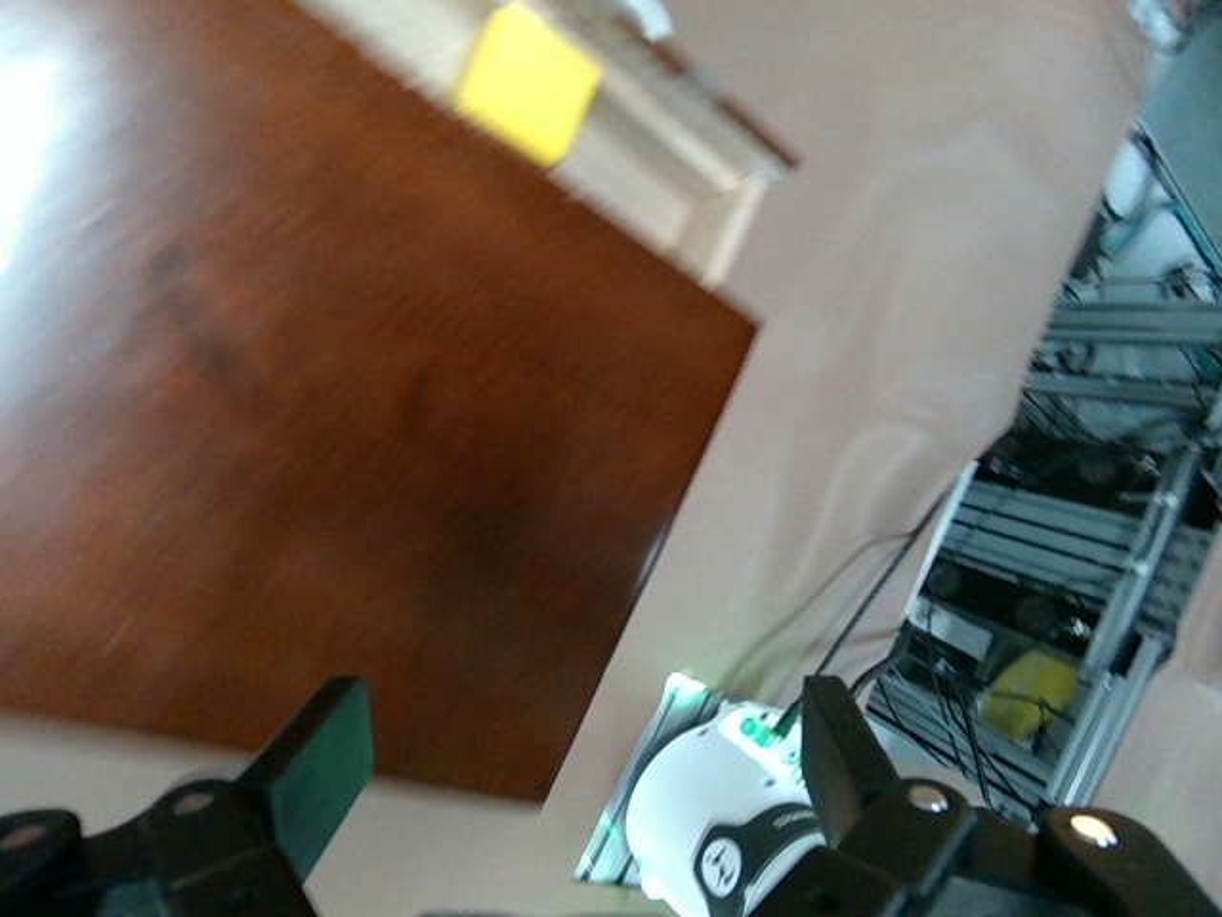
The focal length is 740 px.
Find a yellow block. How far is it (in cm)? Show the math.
Pixel: (529, 83)
Endpoints: (473, 49), (583, 118)
Span in the image = sqrt((583 - 473)^2 + (118 - 49)^2) = 130 px
True span: about 5.6 cm
Distance = focal length * true span / span in the image = 740 * 5.6 / 130 = 31.9 cm
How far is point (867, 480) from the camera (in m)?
0.72
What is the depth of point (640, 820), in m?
0.61
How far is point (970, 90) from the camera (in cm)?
69.3
